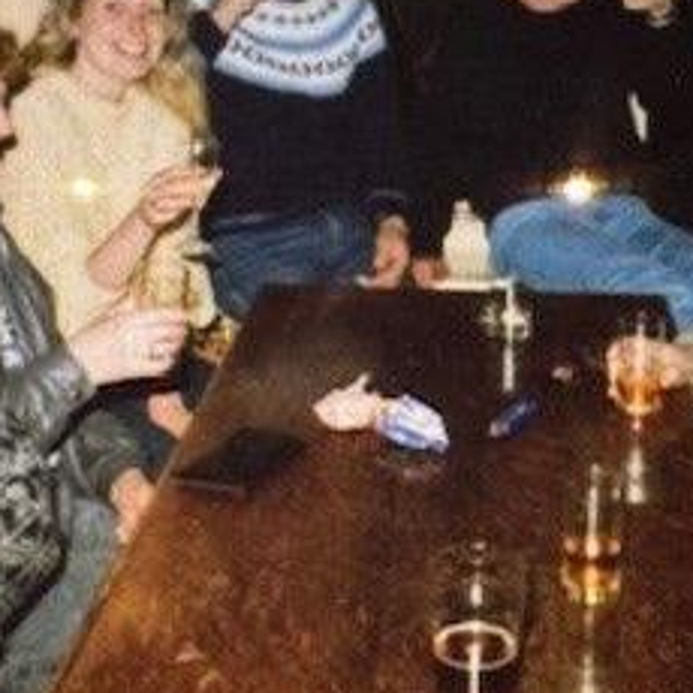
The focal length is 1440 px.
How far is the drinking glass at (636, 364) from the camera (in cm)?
265.4
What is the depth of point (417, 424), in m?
2.44
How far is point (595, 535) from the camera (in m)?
2.02
